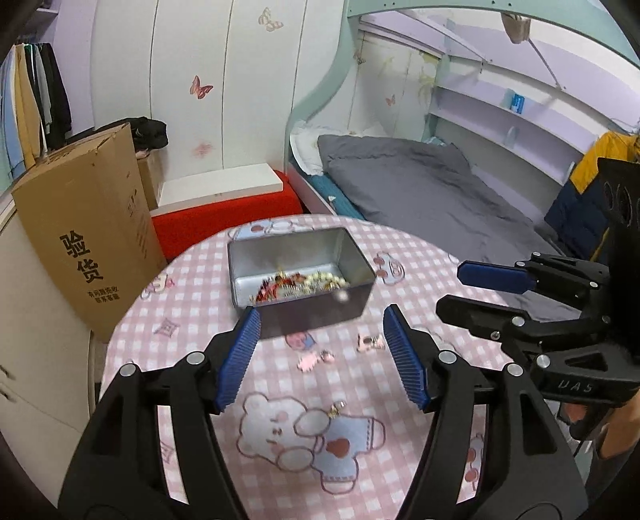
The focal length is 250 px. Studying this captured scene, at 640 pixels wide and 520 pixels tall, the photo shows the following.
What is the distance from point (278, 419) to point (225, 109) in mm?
1349

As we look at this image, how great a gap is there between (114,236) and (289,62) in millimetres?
1174

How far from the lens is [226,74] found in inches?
38.11

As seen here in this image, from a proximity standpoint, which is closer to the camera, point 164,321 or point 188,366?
point 188,366

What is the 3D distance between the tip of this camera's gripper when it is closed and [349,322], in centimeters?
15.9

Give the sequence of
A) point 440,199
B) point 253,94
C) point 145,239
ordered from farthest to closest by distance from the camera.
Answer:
point 253,94, point 440,199, point 145,239

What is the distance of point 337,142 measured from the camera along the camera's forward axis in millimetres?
1208

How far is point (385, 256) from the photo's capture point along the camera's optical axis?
1.231ft

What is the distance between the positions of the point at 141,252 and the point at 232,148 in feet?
2.673

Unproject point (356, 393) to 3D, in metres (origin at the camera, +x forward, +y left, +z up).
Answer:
(0.210, -0.034, -0.144)

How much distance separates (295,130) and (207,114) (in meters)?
0.506

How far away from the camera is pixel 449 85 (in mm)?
1394

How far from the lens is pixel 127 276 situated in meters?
0.658

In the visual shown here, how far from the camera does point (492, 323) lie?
0.098 meters

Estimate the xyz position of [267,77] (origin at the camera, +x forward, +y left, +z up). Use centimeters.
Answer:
(106.7, 29.1, 89.7)

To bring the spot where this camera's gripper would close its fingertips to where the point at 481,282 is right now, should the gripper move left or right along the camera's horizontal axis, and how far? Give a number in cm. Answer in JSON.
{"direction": "right", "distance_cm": 11.2}

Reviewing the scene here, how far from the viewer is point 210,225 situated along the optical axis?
1.088 m

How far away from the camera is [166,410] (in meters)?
0.163

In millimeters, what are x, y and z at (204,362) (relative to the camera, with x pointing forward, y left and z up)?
(70, 40, -39)

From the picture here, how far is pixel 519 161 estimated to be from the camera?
1.112 m

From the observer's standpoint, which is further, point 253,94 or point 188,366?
point 253,94

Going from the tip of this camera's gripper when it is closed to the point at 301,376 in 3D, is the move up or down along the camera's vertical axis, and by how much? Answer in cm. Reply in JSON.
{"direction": "down", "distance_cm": 9.4}

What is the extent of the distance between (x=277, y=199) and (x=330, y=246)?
925mm

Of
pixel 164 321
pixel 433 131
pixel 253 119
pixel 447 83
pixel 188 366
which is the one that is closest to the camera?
pixel 188 366

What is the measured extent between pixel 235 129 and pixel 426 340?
1.395m

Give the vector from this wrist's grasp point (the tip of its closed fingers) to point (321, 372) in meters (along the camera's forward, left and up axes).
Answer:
(0.096, 0.000, -0.092)

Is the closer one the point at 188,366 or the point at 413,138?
the point at 188,366
